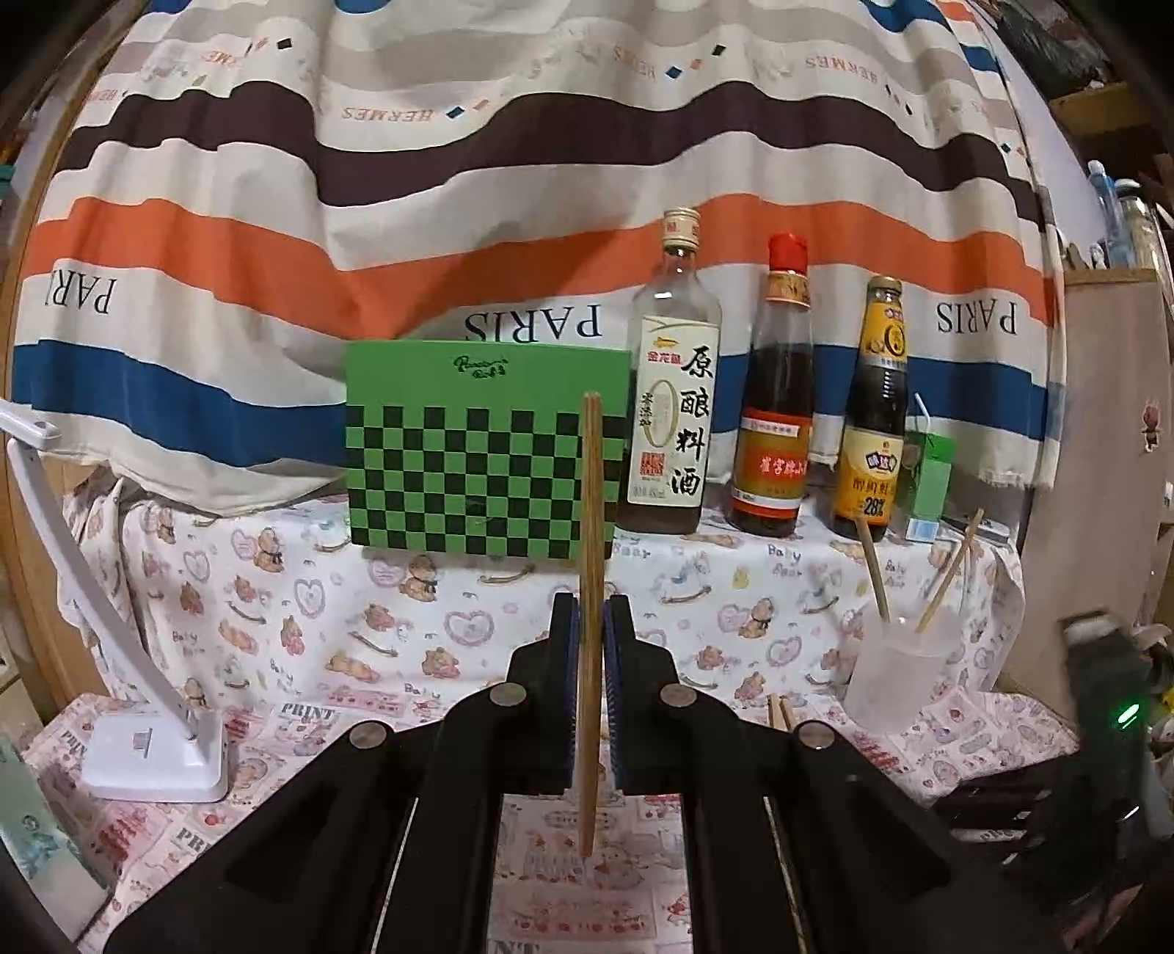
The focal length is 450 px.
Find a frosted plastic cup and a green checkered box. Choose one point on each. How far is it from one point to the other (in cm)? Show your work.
Frosted plastic cup: pixel (899, 665), depth ≈ 27.0 cm
Green checkered box: pixel (485, 448), depth ≈ 26.0 cm
Difference across the image ≈ 34.6 cm
Depth difference = 27.0 - 26.0 = 1.0 cm
Straight-line distance = √(difference across the image² + depth difference²) = √(34.6² + 1.0²) = 34.6 cm
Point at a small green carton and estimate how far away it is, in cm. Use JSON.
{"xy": [929, 484], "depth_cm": 34.2}
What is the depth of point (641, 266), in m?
0.37
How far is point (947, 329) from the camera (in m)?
0.35
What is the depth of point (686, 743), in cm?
6.9
